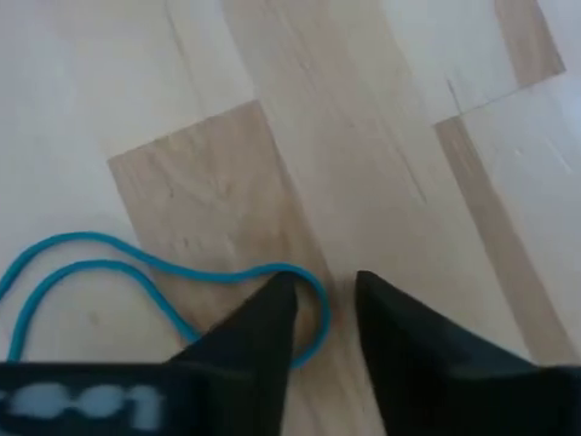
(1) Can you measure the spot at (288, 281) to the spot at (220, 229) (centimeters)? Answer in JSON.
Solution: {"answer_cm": 2}
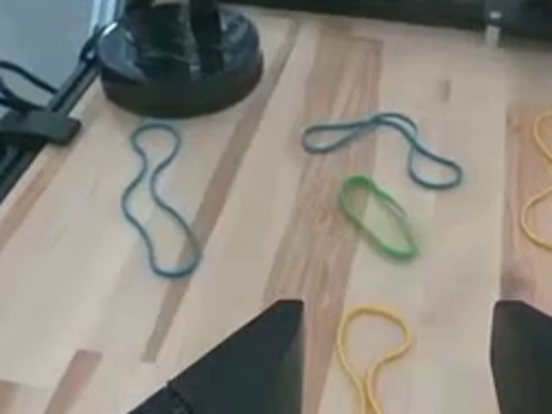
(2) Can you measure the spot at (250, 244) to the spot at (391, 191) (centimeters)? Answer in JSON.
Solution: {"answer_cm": 10}
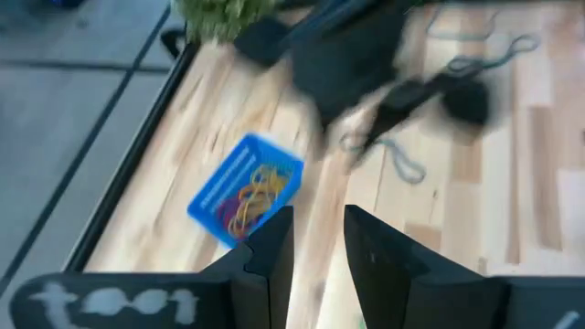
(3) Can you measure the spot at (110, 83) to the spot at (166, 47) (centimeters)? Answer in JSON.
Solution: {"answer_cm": 175}
